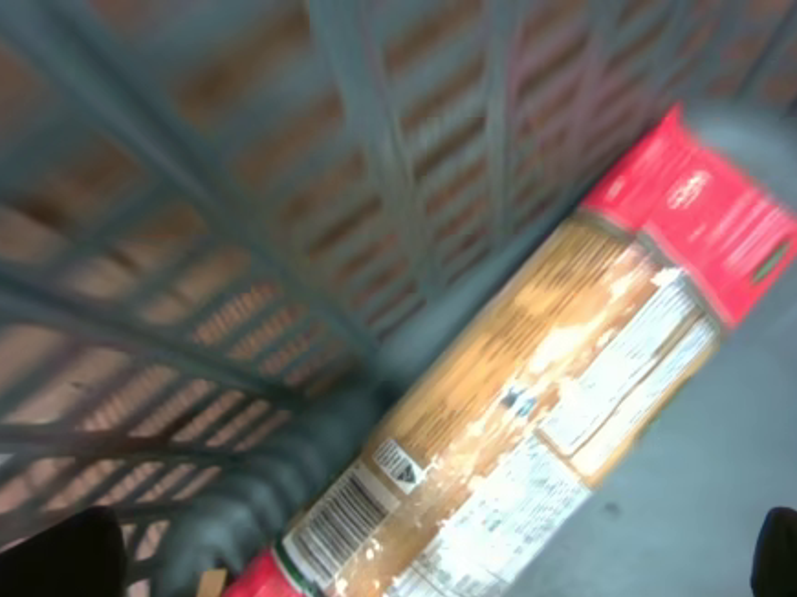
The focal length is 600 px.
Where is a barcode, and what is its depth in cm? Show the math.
Position in the image: (350, 510)
Edge pixels: (301, 569), (375, 480)
Apparent span = sqrt((375 - 301)^2 + (569 - 480)^2) = 116 px
True span ≈ 4.3 cm
Distance = focal length * true span / apparent span = 600 * 4.3 / 116 = 22.2 cm
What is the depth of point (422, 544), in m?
0.212
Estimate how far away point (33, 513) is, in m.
0.172
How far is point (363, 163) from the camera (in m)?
0.138
